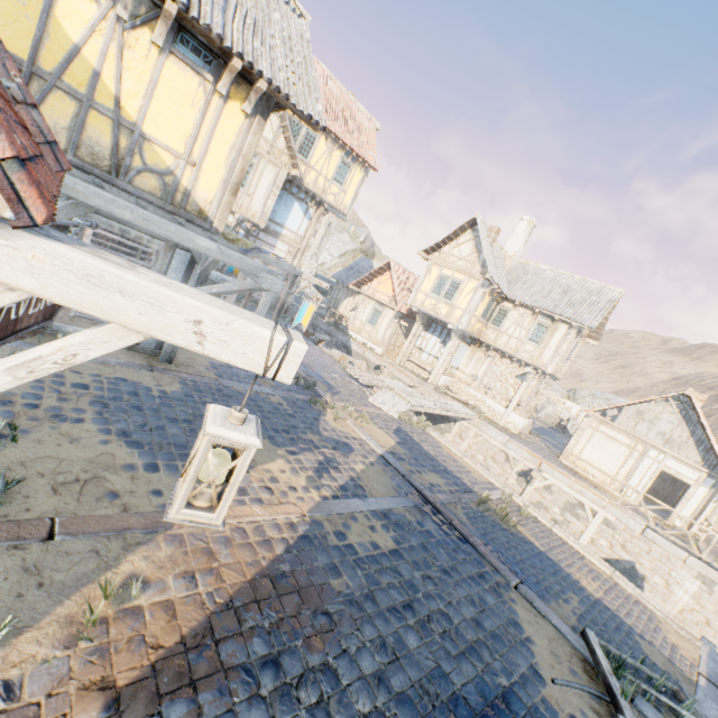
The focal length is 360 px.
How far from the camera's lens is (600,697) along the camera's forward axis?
180 inches

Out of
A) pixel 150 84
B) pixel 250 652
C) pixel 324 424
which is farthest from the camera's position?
pixel 324 424

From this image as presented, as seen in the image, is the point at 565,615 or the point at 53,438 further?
the point at 565,615

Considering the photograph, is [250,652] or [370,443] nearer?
[250,652]

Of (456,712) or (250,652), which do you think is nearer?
(250,652)

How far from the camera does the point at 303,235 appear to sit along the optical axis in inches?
822

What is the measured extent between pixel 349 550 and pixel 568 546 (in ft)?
22.5

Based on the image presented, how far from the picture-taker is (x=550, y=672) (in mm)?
4609

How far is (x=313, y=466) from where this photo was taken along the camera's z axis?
6.67m

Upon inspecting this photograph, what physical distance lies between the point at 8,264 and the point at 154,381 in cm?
632

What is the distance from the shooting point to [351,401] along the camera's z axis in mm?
11711

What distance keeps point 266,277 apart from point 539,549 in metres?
8.08

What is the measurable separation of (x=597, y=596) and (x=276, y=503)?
22.4 feet

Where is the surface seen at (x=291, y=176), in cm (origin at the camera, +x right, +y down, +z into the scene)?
(-346, -928, 1828)

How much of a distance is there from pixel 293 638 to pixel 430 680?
1532mm

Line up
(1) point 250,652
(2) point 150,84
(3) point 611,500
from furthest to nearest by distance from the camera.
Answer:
(3) point 611,500 > (2) point 150,84 > (1) point 250,652

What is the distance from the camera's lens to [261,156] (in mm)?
16969

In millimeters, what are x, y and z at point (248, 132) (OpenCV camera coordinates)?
(-2188, -4477, 7109)

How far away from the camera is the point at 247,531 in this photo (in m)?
4.44

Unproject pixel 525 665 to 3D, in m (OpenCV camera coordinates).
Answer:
(2.10, 3.86, 4.52)

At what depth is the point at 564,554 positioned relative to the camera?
27.3ft

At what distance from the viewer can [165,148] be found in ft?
21.3

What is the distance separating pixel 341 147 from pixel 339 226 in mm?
39476
